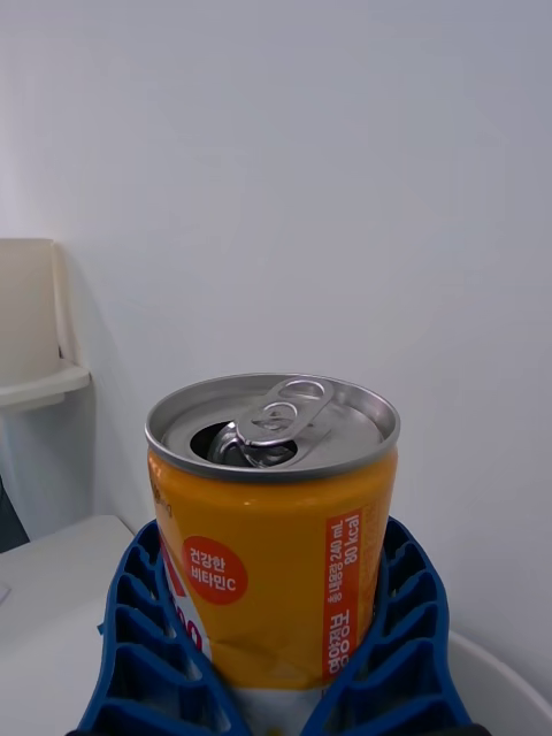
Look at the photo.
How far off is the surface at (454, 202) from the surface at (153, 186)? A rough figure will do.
14 in

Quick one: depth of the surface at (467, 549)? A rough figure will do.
12 in

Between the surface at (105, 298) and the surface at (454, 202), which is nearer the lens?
the surface at (454, 202)

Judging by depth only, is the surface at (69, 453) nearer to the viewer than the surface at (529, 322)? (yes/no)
no

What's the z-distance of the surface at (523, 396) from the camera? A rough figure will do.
10 in

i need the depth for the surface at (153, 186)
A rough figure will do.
20 in

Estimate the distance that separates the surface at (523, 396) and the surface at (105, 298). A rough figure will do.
24 in

